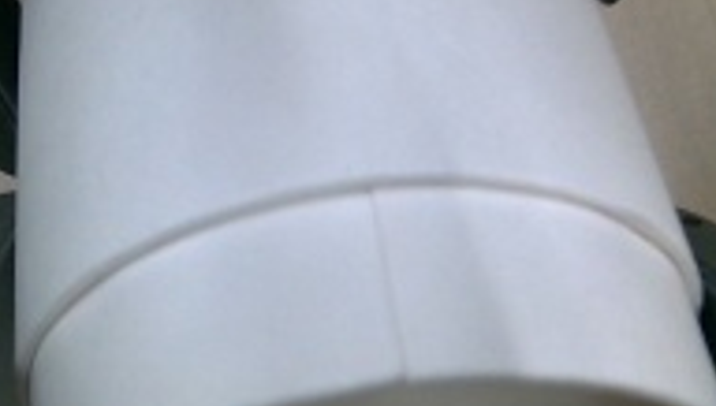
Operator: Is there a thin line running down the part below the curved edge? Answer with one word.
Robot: Yes
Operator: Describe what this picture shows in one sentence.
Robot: A blurry close-up shows a smooth, rounded object with a curved rim and a thin seam below it, against a partly dark and partly beige background.
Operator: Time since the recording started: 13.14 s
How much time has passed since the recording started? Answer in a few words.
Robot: 13.14 s
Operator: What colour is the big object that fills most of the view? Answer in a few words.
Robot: White, slightly bluish
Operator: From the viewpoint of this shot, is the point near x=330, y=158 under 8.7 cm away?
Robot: Yes.
